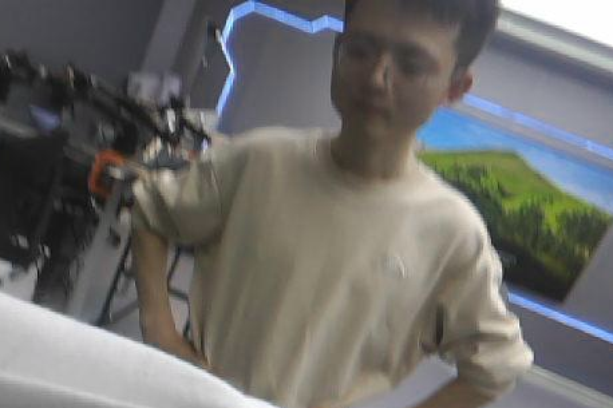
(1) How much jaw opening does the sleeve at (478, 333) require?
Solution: 10.9 cm
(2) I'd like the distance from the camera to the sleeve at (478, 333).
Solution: 99.4 cm
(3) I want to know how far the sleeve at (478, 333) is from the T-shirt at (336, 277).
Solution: 23.4 cm
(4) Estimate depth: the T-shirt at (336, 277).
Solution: 95.9 cm
